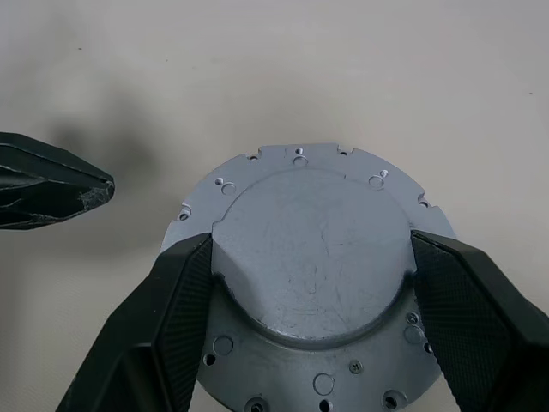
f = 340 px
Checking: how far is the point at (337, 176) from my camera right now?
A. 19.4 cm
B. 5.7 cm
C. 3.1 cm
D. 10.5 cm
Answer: D
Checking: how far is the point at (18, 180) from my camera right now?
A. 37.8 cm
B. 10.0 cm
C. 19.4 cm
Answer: B
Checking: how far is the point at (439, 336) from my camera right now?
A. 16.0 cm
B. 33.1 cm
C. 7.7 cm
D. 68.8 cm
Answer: C
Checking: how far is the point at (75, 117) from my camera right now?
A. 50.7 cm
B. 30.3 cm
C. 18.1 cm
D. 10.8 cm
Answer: C
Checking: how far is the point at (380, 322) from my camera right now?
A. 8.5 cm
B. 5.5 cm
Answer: A
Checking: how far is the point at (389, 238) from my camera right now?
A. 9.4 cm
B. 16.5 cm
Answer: A
